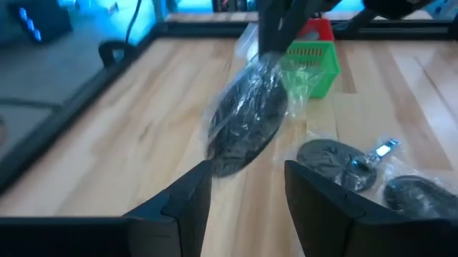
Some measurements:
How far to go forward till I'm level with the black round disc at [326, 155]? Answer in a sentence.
To be level with the black round disc at [326, 155], the gripper must still advance 17.8 cm.
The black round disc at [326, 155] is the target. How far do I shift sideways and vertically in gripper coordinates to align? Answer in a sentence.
The alignment correction needed for the black round disc at [326, 155] in gripper coordinates is 11.5 cm to the right and 7.9 cm down.
